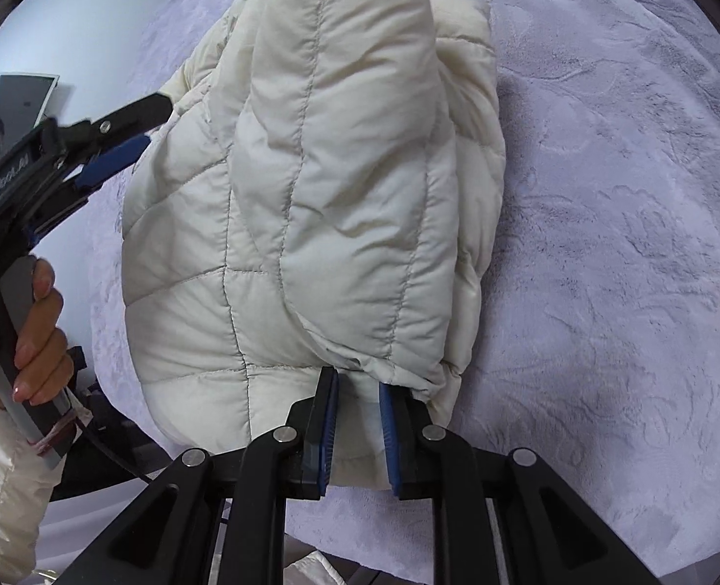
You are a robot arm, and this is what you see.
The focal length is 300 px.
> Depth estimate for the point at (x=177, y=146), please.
12.7cm
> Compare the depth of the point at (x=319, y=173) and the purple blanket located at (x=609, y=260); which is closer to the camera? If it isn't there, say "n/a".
the point at (x=319, y=173)
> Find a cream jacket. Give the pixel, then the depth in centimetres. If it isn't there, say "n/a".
(x=314, y=211), 9.1cm
